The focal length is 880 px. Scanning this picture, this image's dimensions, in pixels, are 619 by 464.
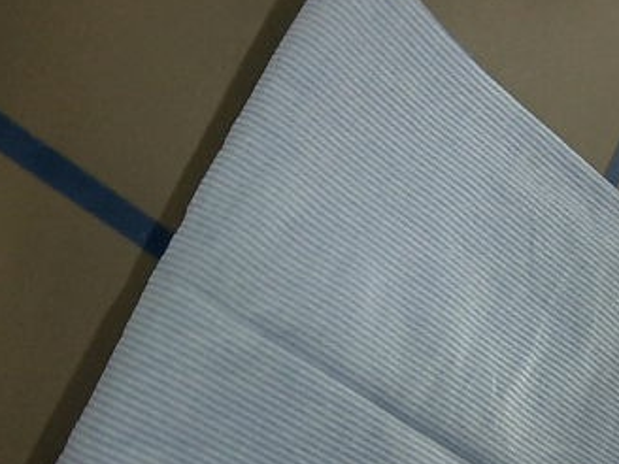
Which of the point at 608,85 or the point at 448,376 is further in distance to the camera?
the point at 608,85

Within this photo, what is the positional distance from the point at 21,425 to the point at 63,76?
4.24 inches

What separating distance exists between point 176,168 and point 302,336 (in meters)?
0.07

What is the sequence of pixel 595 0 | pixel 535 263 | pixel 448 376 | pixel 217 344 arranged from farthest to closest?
pixel 595 0 → pixel 535 263 → pixel 448 376 → pixel 217 344

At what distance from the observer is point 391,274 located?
12.98 inches

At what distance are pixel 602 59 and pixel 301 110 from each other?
0.521 feet

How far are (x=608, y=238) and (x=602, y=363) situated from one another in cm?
5.6

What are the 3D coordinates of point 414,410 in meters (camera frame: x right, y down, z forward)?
(0.040, 0.069, 0.332)

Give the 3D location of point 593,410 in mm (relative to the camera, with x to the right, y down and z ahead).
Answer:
(126, 79, 378)

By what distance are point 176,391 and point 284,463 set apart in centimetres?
4.8

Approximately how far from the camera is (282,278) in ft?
1.01

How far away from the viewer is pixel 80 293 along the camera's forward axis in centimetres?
28.2

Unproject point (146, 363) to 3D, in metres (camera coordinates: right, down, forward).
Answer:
(-0.052, 0.042, 0.286)

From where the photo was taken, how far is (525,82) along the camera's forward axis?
1.212ft

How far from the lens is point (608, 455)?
381 millimetres

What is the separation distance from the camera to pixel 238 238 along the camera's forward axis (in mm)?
301

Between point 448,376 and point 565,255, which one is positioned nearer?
point 448,376

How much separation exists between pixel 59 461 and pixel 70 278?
56mm

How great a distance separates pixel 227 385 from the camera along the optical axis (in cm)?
29.7

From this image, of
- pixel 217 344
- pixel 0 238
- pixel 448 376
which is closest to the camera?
pixel 0 238

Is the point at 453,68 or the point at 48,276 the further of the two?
the point at 453,68

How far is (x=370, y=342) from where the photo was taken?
12.74 inches

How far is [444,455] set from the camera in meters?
0.34
